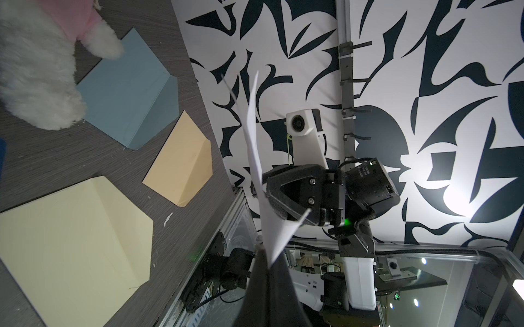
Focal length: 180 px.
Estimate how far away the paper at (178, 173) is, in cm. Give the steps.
Physical size ≈ 21.5 cm
Opposite edges: (165, 198), (202, 133)
Size in pixels = √((202 - 165)² + (198 - 133)²) = 75 px
Distance from the camera = focal length × physical size / size in pixels = 180 × 21.5 / 75 = 51.6 cm
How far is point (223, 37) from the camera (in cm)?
56.2
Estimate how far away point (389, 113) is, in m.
0.53
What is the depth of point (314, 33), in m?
0.50
